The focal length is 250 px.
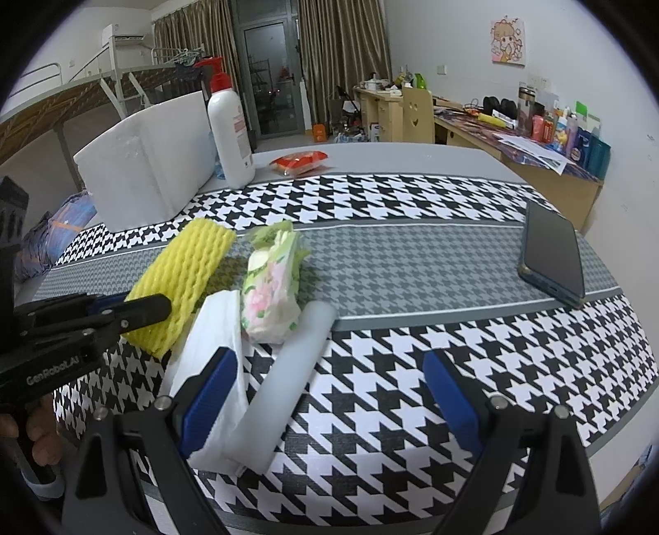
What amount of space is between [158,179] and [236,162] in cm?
10.9

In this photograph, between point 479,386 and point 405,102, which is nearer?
point 479,386

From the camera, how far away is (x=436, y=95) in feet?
5.33

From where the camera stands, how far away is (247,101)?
2.93 metres

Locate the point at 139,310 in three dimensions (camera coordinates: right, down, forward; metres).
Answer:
(-0.116, 0.018, 0.121)

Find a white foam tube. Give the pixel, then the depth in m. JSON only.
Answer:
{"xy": [293, 371], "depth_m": 0.129}

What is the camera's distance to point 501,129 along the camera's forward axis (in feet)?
2.16

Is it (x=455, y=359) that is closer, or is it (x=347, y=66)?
(x=455, y=359)

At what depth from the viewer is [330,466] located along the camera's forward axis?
100 millimetres

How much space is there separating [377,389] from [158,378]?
0.475 ft

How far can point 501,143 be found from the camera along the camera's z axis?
19.48 inches

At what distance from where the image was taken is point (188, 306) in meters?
0.15

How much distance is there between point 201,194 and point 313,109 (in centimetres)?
346.2

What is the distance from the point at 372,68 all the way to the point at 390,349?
385.0 cm

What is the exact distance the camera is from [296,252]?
0.510 feet

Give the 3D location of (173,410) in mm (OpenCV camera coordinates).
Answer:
(-52, 44, 64)

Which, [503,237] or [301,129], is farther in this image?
[301,129]

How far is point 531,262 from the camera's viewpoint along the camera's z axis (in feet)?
0.54

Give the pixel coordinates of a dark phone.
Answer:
[552, 254]
